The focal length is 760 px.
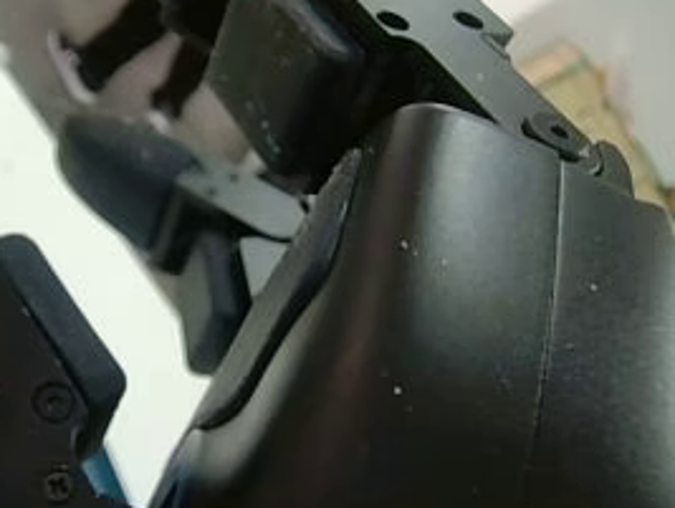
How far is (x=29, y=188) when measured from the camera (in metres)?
0.508

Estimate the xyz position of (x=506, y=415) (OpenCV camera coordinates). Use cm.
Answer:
(1.3, 1.3, 6.2)

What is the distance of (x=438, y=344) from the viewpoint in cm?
6.3

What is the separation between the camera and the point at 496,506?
0.059 metres

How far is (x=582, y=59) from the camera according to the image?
136.19 inches

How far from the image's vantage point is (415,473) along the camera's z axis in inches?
2.26

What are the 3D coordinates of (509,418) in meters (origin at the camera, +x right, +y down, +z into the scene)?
(0.013, 0.013, 0.062)

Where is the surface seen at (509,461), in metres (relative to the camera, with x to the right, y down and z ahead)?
(0.013, 0.016, 0.061)

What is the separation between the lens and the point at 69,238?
52.6 cm

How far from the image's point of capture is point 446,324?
64 mm

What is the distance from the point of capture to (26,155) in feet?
1.724

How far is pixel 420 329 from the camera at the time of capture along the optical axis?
0.207 feet
